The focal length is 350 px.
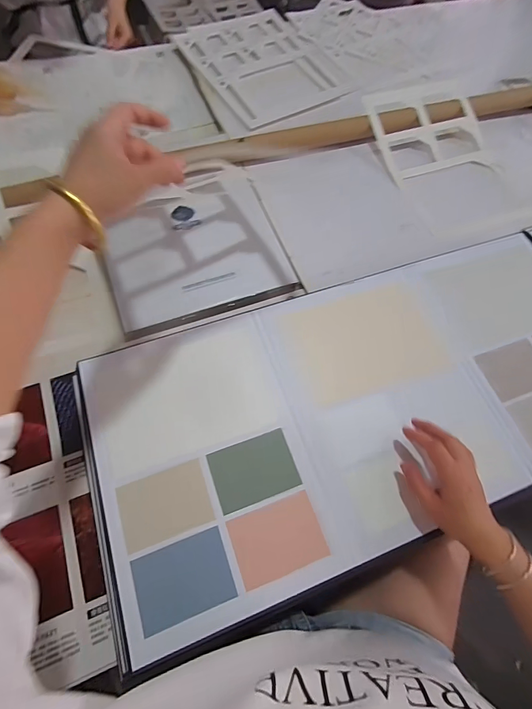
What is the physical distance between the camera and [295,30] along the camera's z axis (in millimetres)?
923

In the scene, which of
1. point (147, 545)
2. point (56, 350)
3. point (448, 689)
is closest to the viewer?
point (448, 689)

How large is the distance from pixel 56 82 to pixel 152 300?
0.631 meters

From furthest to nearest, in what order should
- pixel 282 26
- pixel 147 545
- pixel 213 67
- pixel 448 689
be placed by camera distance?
pixel 282 26 → pixel 213 67 → pixel 147 545 → pixel 448 689

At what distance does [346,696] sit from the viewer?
0.246 m

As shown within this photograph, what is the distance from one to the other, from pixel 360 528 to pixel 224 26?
3.903ft

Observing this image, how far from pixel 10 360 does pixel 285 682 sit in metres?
0.307

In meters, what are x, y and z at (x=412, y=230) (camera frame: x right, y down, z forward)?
(0.298, -0.252, 0.709)

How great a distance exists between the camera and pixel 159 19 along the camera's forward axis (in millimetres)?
1659

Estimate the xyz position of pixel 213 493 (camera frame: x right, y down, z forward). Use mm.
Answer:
(-69, 181, 456)

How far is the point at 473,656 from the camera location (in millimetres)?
998

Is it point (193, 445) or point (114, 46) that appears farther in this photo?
point (114, 46)

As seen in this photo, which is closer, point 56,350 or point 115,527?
point 115,527

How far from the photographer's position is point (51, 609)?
1.380ft

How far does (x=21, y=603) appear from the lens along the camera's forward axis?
219mm

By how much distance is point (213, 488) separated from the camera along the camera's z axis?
45.8 cm

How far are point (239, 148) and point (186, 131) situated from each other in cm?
21.1

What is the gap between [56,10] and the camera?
862mm

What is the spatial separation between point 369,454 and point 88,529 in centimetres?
39.1

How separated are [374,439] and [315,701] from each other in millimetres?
308

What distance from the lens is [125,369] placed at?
20.01 inches

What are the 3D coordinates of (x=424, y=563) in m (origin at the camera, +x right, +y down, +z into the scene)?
(0.227, 0.299, 0.501)

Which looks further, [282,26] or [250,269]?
[282,26]
